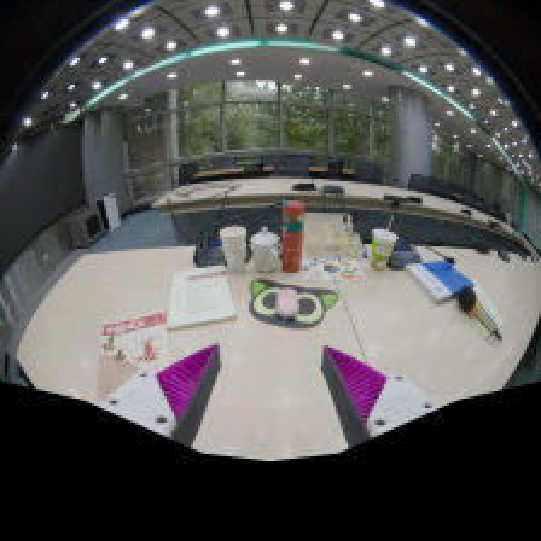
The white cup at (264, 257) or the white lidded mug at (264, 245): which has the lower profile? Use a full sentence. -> Of the white cup at (264, 257) and the white lidded mug at (264, 245), the white cup is less tall.
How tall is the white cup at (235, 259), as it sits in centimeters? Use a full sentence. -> In this pose, the height of the white cup at (235, 259) is 8.9 cm.
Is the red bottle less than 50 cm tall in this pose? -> yes
